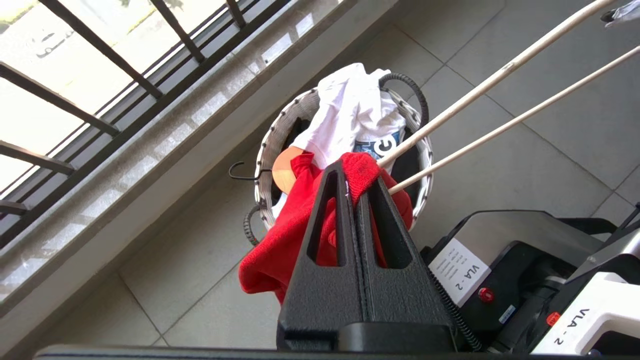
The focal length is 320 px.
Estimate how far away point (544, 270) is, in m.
0.643
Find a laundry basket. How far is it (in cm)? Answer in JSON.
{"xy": [301, 109], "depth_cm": 71.8}
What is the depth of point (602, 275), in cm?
43.8
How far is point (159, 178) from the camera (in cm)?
81.4
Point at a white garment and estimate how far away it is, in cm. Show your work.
Position in the image: (356, 125)
Edges: (305, 130), (394, 102)
Apparent size = √((394 - 305)² + (130 - 102)²) = 93 px
True size ≈ 18.5 cm
Distance = focal length · true size / apparent size = 320 · 18.5 / 93 = 63.7 cm
